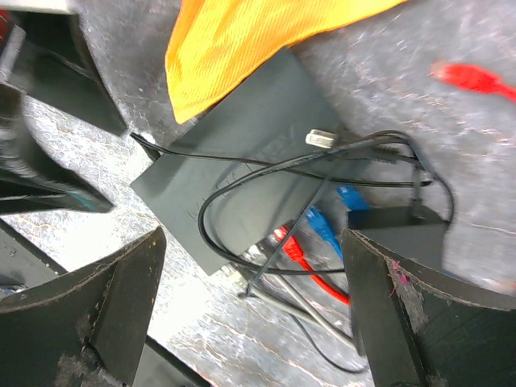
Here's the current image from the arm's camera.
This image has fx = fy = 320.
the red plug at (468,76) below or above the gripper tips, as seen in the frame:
above
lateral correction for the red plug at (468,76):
right
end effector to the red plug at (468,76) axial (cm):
12
